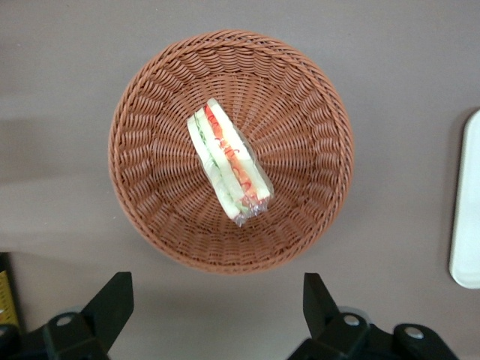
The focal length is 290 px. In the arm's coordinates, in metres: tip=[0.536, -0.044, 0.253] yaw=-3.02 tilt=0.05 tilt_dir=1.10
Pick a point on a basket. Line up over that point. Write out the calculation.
Basket: pixel (277, 97)
Going straight down, the gripper lands at: (231, 213)
Gap right in the image ≈ 0.054 m
Gap up in the image ≈ 0.117 m
Image right, in the arm's axes = (cos(yaw), sin(yaw)) = (cos(-3.02), sin(-3.02)) = (-0.993, -0.121)
Image up, in the arm's axes = (-sin(yaw), cos(yaw)) = (0.121, -0.993)
Move = gap right × image right + gap up × image up = 0.054 × (-0.993, -0.121) + 0.117 × (0.121, -0.993) = (-0.039, -0.123) m
Goal = tip + move = (0.536, -0.044) + (-0.039, -0.123) = (0.497, -0.167) m
Distance to move = √((-0.039)² + (-0.123)²) = 0.129 m
Lined up before the move (within 0.02 m)? 0.129 ≥ 0.02, so no
